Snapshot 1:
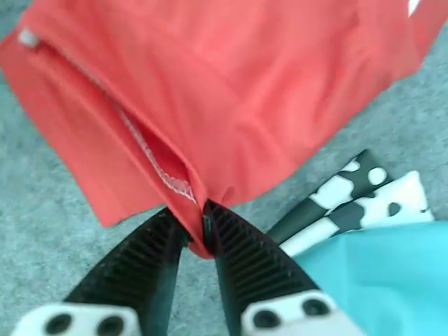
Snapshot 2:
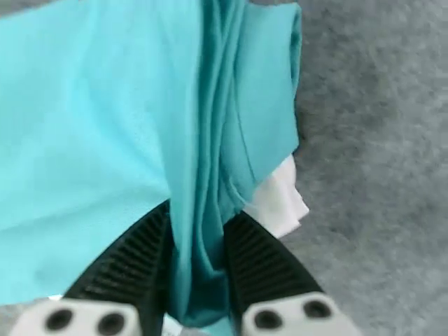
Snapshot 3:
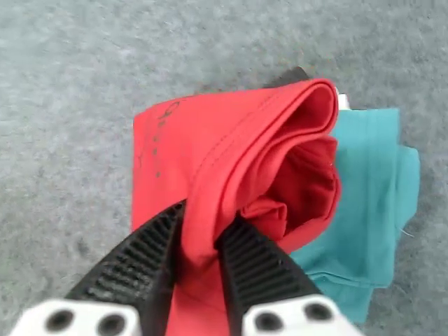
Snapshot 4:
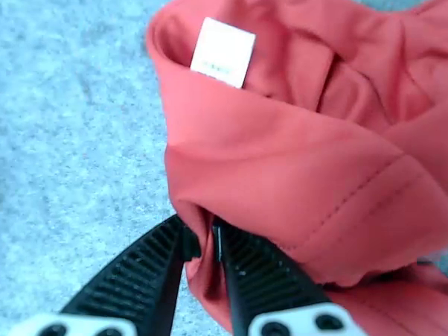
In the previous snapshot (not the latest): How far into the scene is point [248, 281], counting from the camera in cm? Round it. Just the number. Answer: 9
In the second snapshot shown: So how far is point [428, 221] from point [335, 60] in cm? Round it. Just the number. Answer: 11
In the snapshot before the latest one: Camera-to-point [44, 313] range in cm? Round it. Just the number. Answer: 7
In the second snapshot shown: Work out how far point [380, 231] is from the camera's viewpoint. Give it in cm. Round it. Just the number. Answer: 20
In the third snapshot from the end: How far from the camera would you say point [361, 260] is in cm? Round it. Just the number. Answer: 21
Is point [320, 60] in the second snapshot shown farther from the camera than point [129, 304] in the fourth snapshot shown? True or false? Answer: true
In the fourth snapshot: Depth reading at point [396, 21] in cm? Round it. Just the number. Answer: 10
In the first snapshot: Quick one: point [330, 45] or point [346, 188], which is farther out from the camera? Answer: point [346, 188]
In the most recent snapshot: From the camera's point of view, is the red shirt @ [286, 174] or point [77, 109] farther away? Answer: point [77, 109]
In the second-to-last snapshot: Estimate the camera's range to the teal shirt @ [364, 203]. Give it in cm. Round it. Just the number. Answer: 23
